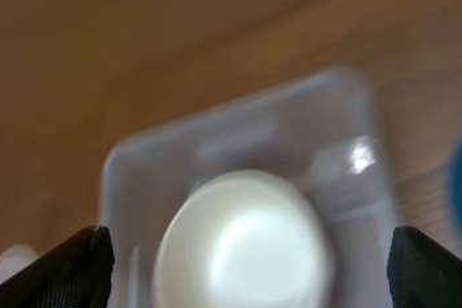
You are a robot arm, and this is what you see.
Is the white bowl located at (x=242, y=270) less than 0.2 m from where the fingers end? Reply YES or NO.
NO.

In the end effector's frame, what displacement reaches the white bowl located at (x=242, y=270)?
Left: 0.003 m, down: 0.271 m and forward: 0.249 m.

